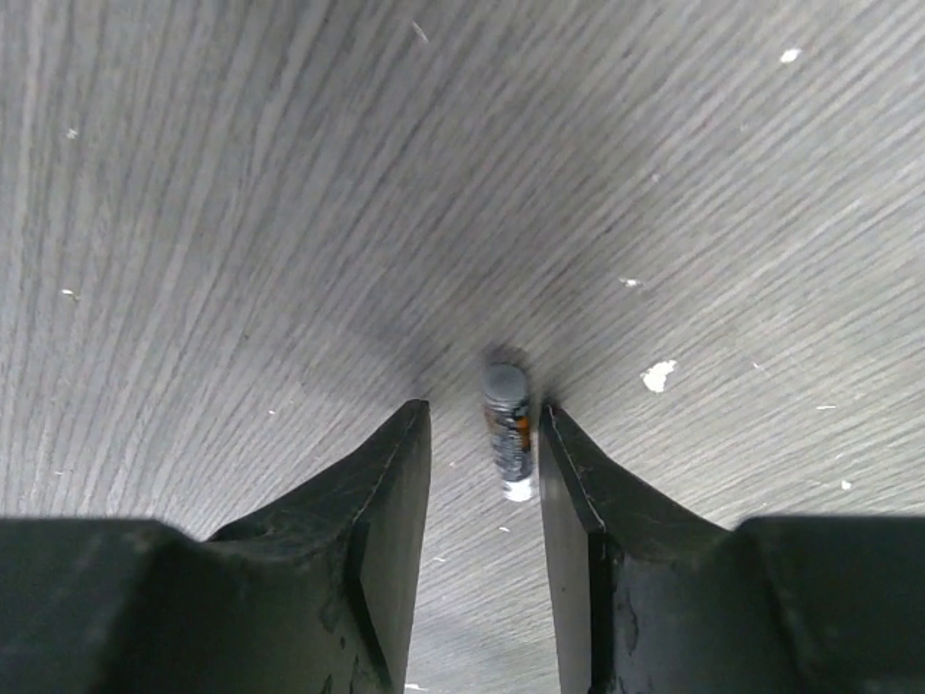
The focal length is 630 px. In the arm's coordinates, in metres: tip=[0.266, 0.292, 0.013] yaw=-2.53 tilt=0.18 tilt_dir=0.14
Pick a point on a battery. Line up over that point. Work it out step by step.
Battery: at (508, 393)
Going straight down, the gripper lands at: (483, 419)
Error right in the image ≈ 0.006 m
Error up in the image ≈ 0.014 m
Image right, in the arm's axes = (cos(yaw), sin(yaw)) = (cos(-2.53), sin(-2.53)) = (-0.819, -0.574)
Image up, in the arm's axes = (-sin(yaw), cos(yaw)) = (0.574, -0.819)
Move = error right · image right + error up · image up = 0.006 · (-0.819, -0.574) + 0.014 · (0.574, -0.819) = (0.003, -0.015) m
Target = tip + move = (0.266, 0.292) + (0.003, -0.015) = (0.269, 0.277) m
Distance to move = √(0.003² + (-0.015)²) = 0.015 m
Already lined up (within 0.02 m)? 0.015 < 0.02, so yes
